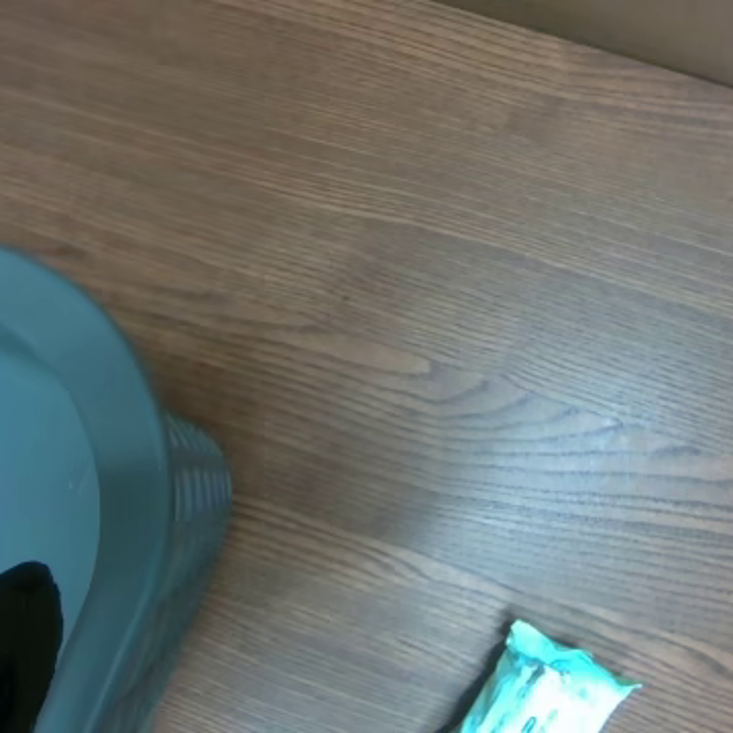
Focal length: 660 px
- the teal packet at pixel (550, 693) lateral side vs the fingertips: Right
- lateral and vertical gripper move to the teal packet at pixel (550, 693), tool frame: 3.6 inches to the right, 10.6 inches down
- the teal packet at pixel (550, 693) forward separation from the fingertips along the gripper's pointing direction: 7.6 inches
